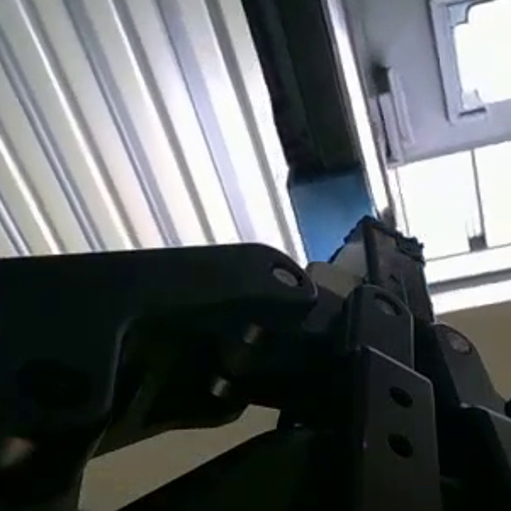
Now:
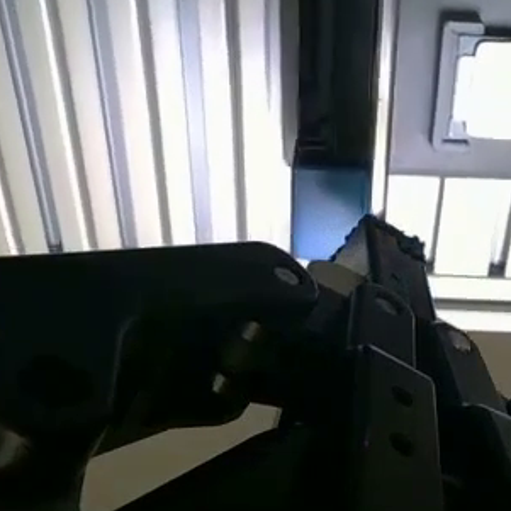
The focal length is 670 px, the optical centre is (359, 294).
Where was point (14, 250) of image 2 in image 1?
hidden
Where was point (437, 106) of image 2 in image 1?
[444, 81]
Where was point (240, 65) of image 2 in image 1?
[247, 95]
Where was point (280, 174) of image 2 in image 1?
hidden
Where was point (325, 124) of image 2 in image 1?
[306, 137]
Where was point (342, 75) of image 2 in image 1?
[308, 86]
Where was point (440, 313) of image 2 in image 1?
[505, 284]
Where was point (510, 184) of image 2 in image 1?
out of view
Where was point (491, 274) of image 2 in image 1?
out of view
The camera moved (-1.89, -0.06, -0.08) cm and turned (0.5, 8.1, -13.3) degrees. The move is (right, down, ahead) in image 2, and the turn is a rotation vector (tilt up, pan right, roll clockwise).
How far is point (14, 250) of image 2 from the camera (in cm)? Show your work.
Match in image 1: hidden, so can't triangulate
Depth by eye ≈ 36.1 cm
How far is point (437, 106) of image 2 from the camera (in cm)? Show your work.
Match in image 1: (444, 81)
Lens distortion: small
Without the rotation = (444, 81) rotated by (-0.5, -8.1, 13.3) degrees = (395, 104)
Disparity in x = 395 − 437 = -42 px
Pixels from centre = 395 − 359 = 36 px
Depth = (focal length × move right − pixels from centre × move ahead) ÷ disparity = (670 × (-1.89) − 36 × (-0.08)) ÷ (-42) = (-1266.3 − (-2.88)) ÷ (-42) = -1263.42 ÷ (-42) = 30.1 cm
